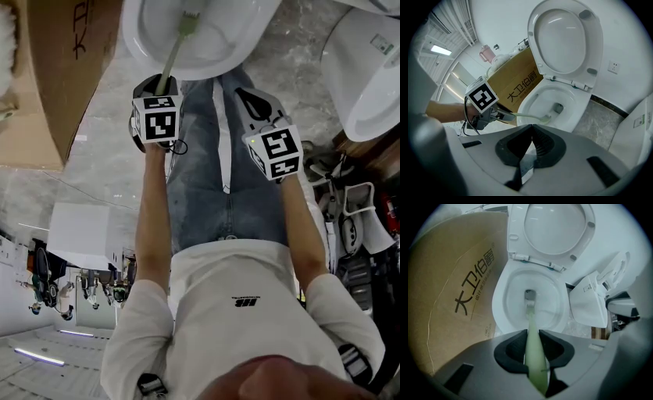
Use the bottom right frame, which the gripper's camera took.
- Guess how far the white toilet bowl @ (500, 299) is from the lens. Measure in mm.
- 201 mm
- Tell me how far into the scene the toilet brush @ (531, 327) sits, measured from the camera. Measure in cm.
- 12 cm
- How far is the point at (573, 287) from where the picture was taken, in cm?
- 84 cm
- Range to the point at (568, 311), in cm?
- 25 cm
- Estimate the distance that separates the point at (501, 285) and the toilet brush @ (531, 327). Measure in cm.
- 20 cm
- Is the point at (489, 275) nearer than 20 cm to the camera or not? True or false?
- False
